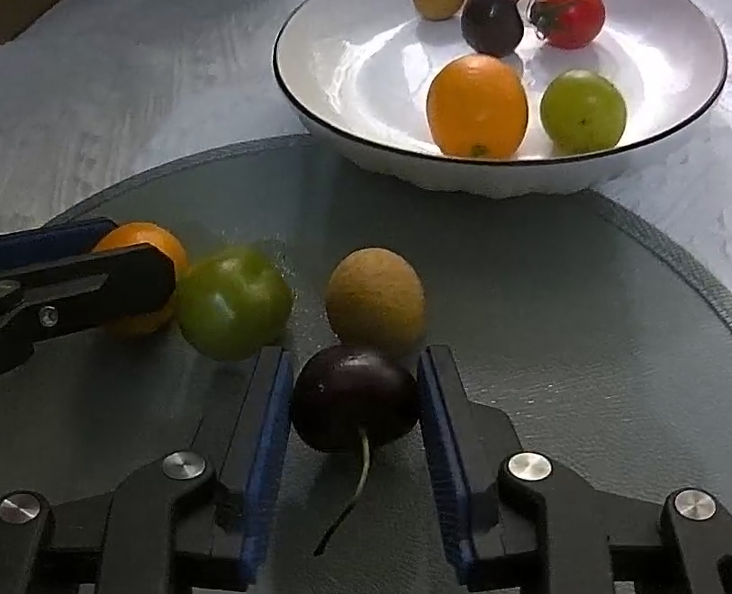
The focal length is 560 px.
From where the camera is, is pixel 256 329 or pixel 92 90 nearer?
pixel 256 329

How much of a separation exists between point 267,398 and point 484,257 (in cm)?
8.7

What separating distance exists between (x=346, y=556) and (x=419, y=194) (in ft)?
0.381

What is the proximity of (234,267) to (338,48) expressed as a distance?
0.131 metres

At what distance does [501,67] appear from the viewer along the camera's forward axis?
6.13 inches

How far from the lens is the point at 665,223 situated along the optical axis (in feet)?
0.520

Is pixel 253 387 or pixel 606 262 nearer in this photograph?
pixel 253 387

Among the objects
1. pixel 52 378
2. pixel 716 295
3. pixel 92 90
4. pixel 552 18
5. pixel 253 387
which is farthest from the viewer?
pixel 92 90

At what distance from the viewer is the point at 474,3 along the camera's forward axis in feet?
0.637

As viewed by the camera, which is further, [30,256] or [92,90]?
[92,90]

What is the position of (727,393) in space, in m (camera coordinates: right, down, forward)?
(0.095, 0.029, 0.123)

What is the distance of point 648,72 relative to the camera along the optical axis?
0.614ft

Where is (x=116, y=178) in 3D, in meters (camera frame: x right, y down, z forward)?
(-0.108, -0.049, 0.219)

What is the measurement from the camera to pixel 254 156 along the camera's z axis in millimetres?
209

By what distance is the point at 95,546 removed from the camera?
0.068 meters

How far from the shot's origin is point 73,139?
9.56 inches

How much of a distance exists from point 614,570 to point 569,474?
18mm

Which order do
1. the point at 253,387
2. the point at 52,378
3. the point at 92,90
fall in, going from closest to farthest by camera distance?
the point at 253,387 < the point at 52,378 < the point at 92,90

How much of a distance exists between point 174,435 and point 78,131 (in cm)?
18.2

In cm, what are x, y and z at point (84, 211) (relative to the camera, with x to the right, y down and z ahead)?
(-11.8, -3.3, 20.9)

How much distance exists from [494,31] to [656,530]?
187 mm

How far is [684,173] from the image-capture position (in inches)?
6.61

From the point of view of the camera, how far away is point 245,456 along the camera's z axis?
86 millimetres
